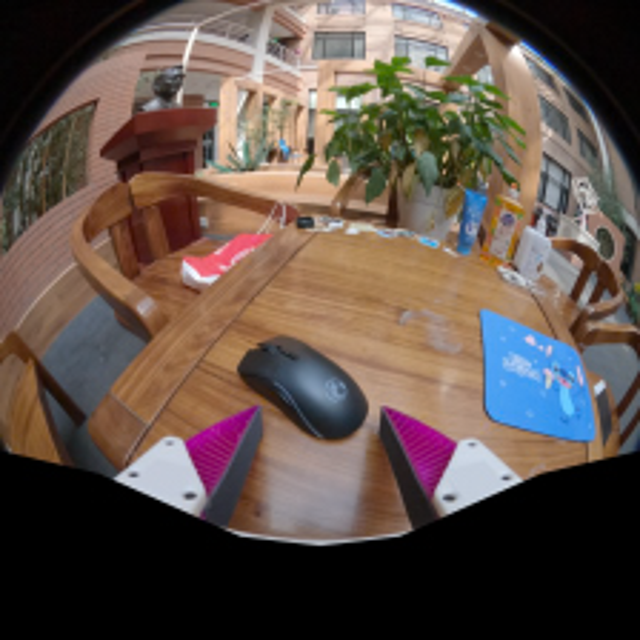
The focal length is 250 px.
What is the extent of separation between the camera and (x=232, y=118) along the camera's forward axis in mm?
3680

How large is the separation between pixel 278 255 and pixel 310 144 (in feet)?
21.752

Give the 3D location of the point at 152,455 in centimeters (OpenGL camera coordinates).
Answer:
(-7.4, -6.0, -7.8)

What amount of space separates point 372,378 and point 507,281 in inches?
17.32

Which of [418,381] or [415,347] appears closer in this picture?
[418,381]

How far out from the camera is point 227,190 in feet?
2.529

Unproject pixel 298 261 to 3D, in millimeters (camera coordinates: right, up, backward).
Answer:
(-37, 98, -417)

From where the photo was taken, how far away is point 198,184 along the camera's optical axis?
77.2cm

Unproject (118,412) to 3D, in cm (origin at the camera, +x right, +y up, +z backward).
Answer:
(-19.8, -9.2, -16.9)

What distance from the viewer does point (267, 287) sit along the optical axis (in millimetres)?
350

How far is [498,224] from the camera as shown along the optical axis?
1.444 feet

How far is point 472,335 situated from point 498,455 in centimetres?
17.5

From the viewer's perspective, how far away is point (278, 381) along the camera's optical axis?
0.191 m

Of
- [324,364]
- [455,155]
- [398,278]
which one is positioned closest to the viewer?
[324,364]

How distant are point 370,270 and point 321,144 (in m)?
5.911

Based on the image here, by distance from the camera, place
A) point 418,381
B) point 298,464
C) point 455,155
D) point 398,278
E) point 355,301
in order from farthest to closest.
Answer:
point 455,155 → point 398,278 → point 355,301 → point 418,381 → point 298,464

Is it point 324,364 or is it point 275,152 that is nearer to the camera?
point 324,364

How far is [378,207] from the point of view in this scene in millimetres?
1422

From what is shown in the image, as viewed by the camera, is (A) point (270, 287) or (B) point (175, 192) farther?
(B) point (175, 192)

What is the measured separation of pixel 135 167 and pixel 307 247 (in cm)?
122.7

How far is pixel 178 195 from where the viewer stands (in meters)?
0.797

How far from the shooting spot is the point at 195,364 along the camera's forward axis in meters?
0.234

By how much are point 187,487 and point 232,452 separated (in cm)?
3.5
